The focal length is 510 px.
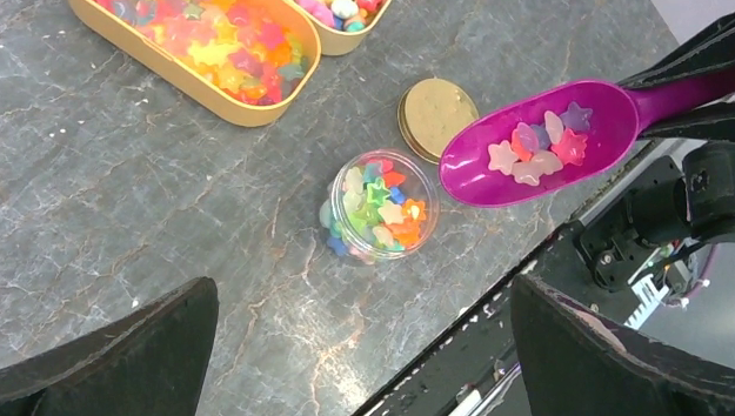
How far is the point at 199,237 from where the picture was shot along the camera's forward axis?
1.227 ft

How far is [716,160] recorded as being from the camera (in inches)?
17.56

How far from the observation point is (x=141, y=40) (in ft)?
1.16

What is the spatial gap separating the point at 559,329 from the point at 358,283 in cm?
31.1

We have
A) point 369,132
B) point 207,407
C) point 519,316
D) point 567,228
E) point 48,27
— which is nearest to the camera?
point 519,316

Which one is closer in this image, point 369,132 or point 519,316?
point 519,316

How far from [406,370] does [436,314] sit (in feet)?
0.18

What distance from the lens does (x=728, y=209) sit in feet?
1.42

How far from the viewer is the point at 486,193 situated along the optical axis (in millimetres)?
313

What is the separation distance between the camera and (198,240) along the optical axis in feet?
1.22

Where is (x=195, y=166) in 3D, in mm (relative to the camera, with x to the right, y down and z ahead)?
(-130, -31, 387)

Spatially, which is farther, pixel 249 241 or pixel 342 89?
pixel 342 89

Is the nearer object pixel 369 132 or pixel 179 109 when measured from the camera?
pixel 179 109

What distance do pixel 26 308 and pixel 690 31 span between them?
81.4 cm

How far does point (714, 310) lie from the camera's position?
1.876 feet

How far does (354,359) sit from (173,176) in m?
0.20

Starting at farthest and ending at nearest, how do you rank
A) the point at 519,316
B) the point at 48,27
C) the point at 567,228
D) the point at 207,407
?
the point at 567,228 → the point at 48,27 → the point at 207,407 → the point at 519,316

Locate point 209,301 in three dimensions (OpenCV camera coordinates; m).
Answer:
(-0.044, 0.026, 0.142)

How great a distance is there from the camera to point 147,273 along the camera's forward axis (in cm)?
35.3

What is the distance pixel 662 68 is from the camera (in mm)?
289

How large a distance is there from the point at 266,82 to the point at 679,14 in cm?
60.1

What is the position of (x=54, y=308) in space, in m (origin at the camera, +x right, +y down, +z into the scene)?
(-0.204, 0.066, 0.326)

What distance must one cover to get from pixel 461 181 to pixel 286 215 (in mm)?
154
